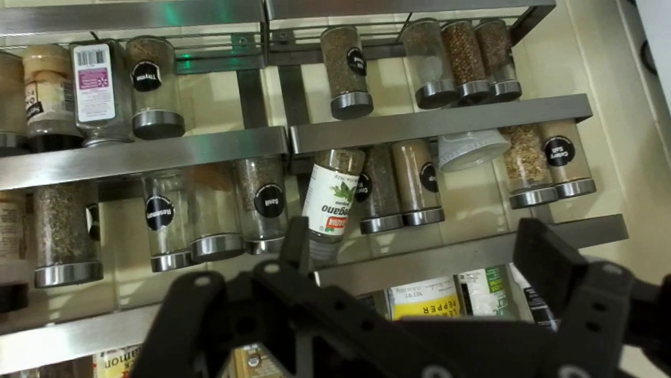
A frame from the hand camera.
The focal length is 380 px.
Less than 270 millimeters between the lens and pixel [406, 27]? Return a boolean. false
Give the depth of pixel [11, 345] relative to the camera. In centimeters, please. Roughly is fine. Somewhere near 26 centimeters.
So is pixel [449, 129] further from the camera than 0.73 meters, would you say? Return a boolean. false
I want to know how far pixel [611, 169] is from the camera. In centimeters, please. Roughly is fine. Close to 48 centimeters.
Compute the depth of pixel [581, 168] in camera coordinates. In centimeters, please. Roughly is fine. Roughly 39 centimeters from the viewpoint.
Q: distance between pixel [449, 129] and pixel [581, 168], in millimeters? approx 154 millimeters
